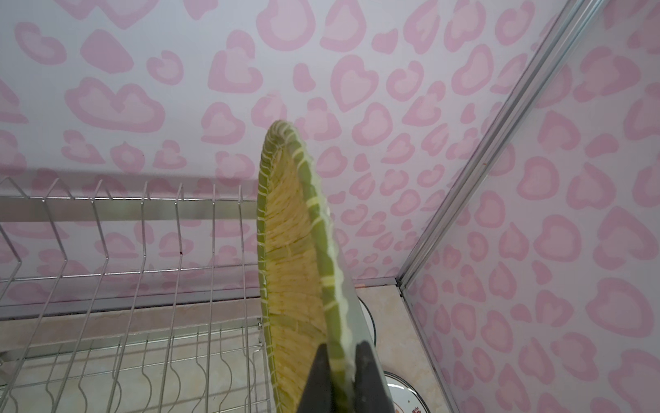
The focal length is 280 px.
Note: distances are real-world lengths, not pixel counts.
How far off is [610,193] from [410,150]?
0.952 feet

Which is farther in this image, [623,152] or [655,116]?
[623,152]

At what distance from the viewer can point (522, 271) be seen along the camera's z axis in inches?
19.00

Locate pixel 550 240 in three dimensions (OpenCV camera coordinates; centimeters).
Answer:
(36.4, 5.3, 43.8)

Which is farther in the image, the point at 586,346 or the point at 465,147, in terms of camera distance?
the point at 465,147

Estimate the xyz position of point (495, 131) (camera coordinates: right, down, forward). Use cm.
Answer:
(30.9, -13.1, 49.7)

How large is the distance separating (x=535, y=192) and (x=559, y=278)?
0.446 ft

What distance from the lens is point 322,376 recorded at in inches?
2.99

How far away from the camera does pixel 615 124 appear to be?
0.36m

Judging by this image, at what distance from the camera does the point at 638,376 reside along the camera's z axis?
340 millimetres

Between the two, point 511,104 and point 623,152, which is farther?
point 511,104

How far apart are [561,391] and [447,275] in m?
0.27

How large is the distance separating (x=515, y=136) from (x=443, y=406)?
0.52m

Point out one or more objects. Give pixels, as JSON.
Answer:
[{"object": "held wicker plate", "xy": [289, 262]}]

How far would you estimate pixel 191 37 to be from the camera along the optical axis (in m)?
0.33

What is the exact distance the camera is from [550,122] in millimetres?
438

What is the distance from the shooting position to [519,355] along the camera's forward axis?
485 mm

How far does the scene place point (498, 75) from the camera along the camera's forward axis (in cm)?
44.2
